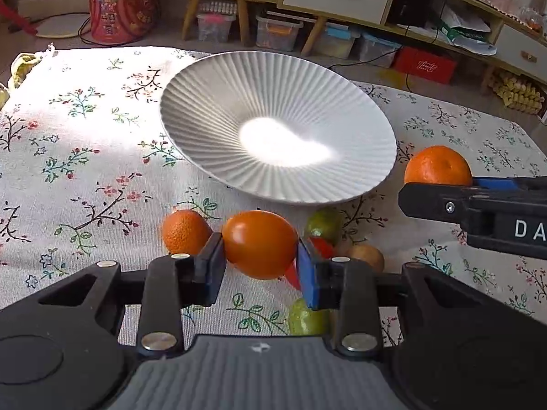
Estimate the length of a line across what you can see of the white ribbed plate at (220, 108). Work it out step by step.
Physical span ~ 20.5 cm
Edges: (164, 89), (393, 166)
Span in pixels = sqrt((393 - 164)**2 + (166 - 89)**2) = 242 px
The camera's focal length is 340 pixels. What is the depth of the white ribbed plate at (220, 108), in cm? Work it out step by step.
Depth = focal length * physical span / span in pixels = 340 * 20.5 / 242 = 28.8 cm
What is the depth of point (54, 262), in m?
0.189
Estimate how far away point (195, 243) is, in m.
0.199
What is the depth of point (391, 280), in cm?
9.3
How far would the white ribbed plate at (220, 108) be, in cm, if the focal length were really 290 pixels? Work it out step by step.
Depth = focal length * physical span / span in pixels = 290 * 20.5 / 242 = 24.6 cm
